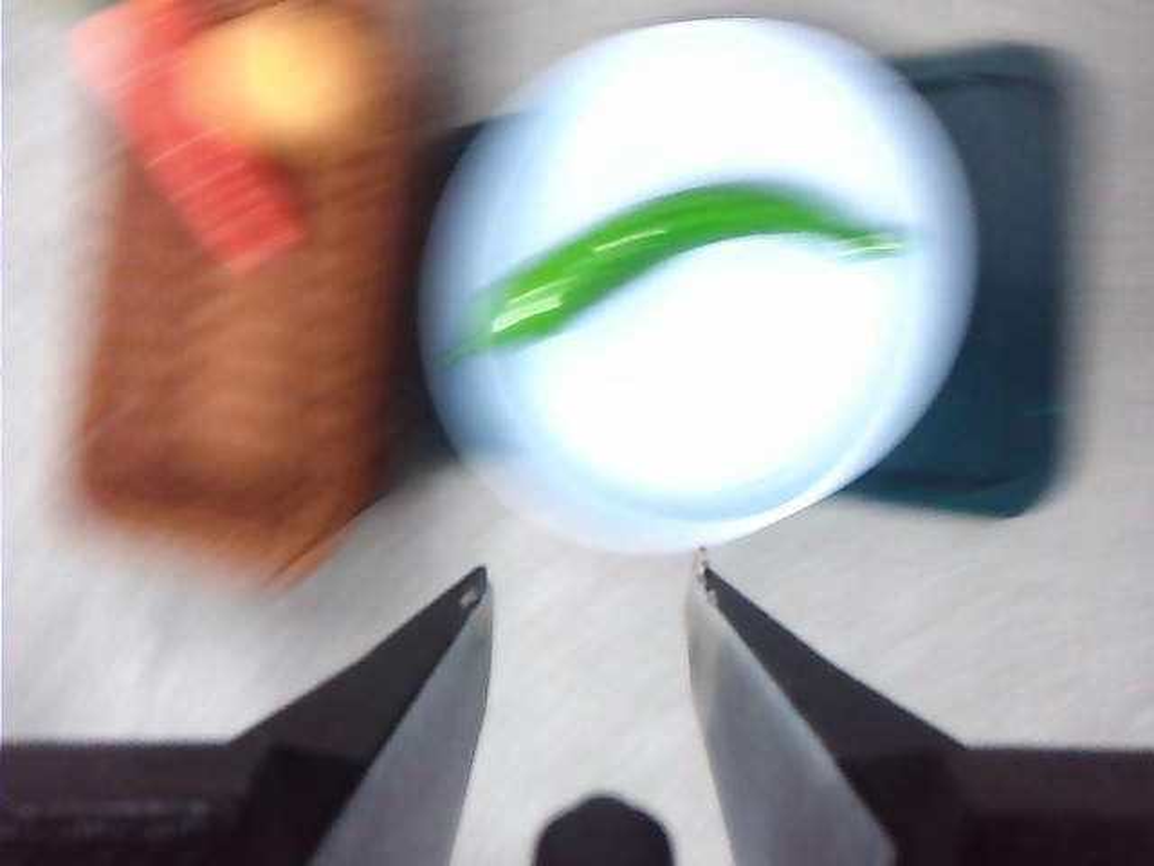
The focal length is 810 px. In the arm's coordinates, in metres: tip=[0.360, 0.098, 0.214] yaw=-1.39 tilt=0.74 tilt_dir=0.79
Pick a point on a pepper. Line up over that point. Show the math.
Pepper: at (648, 253)
Where the gripper would land: (844, 621)
Offset right in the image ≈ -0.058 m
Offset up in the image ≈ 0.137 m
Image right, in the arm's axes = (cos(yaw), sin(yaw)) = (cos(-1.39), sin(-1.39)) = (0.180, -0.984)
Image up, in the arm's axes = (-sin(yaw), cos(yaw)) = (0.984, 0.180)
Move = offset right * image right + offset up * image up = -0.058 * (0.180, -0.984) + 0.137 * (0.984, 0.180) = (0.124, 0.082) m
Goal = tip + move = (0.360, 0.098) + (0.124, 0.082) = (0.484, 0.180) m
Length of the move = sqrt(0.124^2 + 0.082^2) = 0.149 m
Already lined up (within 0.02 m)? 0.149 >= 0.02, so no
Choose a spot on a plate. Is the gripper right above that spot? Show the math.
Plate: at (723, 435)
Where the gripper would land: (844, 621)
Offset right in the image ≈ -0.038 m
Offset up in the image ≈ 0.069 m
Image right, in the arm's axes = (cos(yaw), sin(yaw)) = (cos(-1.39), sin(-1.39)) = (0.180, -0.984)
Image up, in the arm's axes = (-sin(yaw), cos(yaw)) = (0.984, 0.180)
Move = offset right * image right + offset up * image up = -0.038 * (0.180, -0.984) + 0.069 * (0.984, 0.180) = (0.061, 0.050) m
Goal = tip + move = (0.360, 0.098) + (0.061, 0.050) = (0.421, 0.148) m
Length of the move = sqrt(0.061^2 + 0.050^2) = 0.079 m
Lined up (within 0.02 m)? 0.079 >= 0.02, so no
